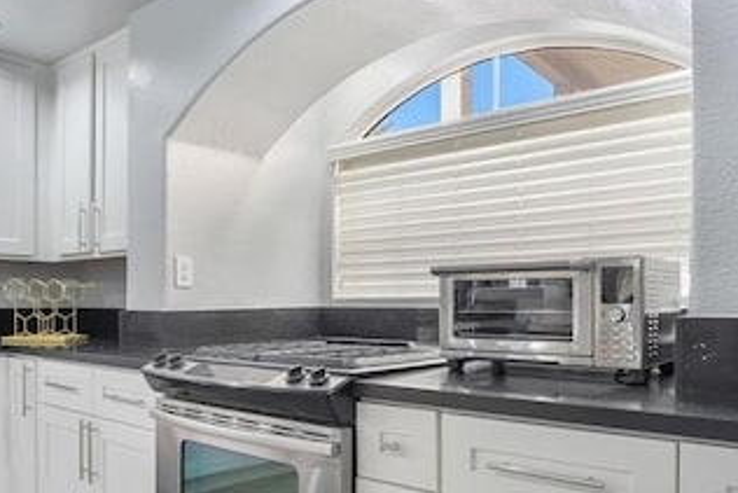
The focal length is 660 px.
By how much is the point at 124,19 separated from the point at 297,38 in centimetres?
104

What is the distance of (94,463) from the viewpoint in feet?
7.89

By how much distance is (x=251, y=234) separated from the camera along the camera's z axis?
2.87 metres

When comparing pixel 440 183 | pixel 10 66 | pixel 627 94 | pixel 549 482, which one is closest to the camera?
pixel 549 482

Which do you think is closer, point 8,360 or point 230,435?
point 230,435

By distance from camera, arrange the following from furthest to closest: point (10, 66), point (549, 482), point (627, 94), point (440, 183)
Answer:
point (10, 66) > point (440, 183) > point (627, 94) > point (549, 482)

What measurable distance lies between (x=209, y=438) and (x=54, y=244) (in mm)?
1896

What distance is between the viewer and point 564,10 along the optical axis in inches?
84.9

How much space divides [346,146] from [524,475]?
190 centimetres

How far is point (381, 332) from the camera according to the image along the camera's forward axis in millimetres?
2736

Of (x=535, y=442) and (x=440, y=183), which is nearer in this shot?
(x=535, y=442)

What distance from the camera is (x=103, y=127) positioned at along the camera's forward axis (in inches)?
123

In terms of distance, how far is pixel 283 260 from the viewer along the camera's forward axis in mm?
2965

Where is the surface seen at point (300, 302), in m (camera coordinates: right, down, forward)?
(-0.32, 0.26, 3.00)

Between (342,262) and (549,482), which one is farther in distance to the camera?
(342,262)

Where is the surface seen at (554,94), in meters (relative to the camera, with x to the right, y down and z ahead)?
(0.66, -0.53, 2.38)

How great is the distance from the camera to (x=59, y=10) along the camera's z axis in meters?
2.84

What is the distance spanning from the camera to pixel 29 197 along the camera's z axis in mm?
3350

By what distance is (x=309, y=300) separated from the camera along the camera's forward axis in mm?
3029

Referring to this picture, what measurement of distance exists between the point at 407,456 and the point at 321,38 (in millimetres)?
1543

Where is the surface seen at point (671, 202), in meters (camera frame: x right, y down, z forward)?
(0.94, -0.13, 2.07)

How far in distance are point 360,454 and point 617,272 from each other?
755mm

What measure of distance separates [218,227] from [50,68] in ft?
4.99
